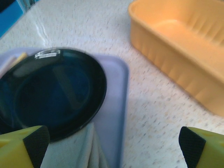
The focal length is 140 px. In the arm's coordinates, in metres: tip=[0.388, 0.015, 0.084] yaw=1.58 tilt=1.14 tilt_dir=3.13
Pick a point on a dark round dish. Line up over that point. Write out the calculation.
Dark round dish: pixel (49, 95)
Spot straight below the gripper: (112, 154)
Gap right in the image ≈ -0.085 m
Gap up in the image ≈ 0.070 m
Image right, in the arm's axes = (cos(yaw), sin(yaw)) = (cos(1.58), sin(1.58)) = (-0.009, 1.000)
Image up, in the arm's axes = (-sin(yaw), cos(yaw)) = (-1.000, -0.009)
Move = gap right × image right + gap up × image up = -0.085 × (-0.009, 1.000) + 0.070 × (-1.000, -0.009) = (-0.069, -0.086) m
Target = tip + move = (0.388, 0.015) + (-0.069, -0.086) = (0.319, -0.071) m
Length of the move = √((-0.069)² + (-0.086)²) = 0.110 m
Lined up before moving (within 0.02 m)? 0.110 ≥ 0.02, so no
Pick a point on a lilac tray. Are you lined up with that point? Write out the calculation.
Lilac tray: pixel (115, 105)
Spot straight below the gripper: (112, 154)
Gap right in the image ≈ 0.004 m
Gap up in the image ≈ 0.062 m
Image right, in the arm's axes = (cos(yaw), sin(yaw)) = (cos(1.58), sin(1.58)) = (-0.009, 1.000)
Image up, in the arm's axes = (-sin(yaw), cos(yaw)) = (-1.000, -0.009)
Move = gap right × image right + gap up × image up = 0.004 × (-0.009, 1.000) + 0.062 × (-1.000, -0.009) = (-0.062, 0.003) m
Target = tip + move = (0.388, 0.015) + (-0.062, 0.003) = (0.326, 0.018) m
Length of the move = √((-0.062)² + 0.003²) = 0.062 m
Lined up (within 0.02 m)? 0.062 ≥ 0.02, so no
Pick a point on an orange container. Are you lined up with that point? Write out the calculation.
Orange container: pixel (182, 52)
Spot straight below the gripper: (112, 154)
Gap right in the image ≈ 0.080 m
Gap up in the image ≈ 0.096 m
Image right, in the arm's axes = (cos(yaw), sin(yaw)) = (cos(1.58), sin(1.58)) = (-0.009, 1.000)
Image up, in the arm's axes = (-sin(yaw), cos(yaw)) = (-1.000, -0.009)
Move = gap right × image right + gap up × image up = 0.080 × (-0.009, 1.000) + 0.096 × (-1.000, -0.009) = (-0.097, 0.079) m
Target = tip + move = (0.388, 0.015) + (-0.097, 0.079) = (0.291, 0.094) m
Length of the move = √((-0.097)² + 0.079²) = 0.125 m
Lined up (within 0.02 m)? 0.125 ≥ 0.02, so no
